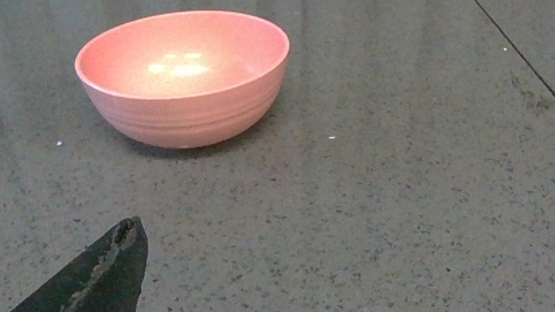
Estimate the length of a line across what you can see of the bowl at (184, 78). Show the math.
Actual size ≈ 11.8 cm
Edge pixels: (79, 80), (282, 80)
Apparent size = 282 - 79 = 203 px
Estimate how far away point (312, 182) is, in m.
0.311
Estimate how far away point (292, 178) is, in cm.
31.5
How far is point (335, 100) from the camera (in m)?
0.396
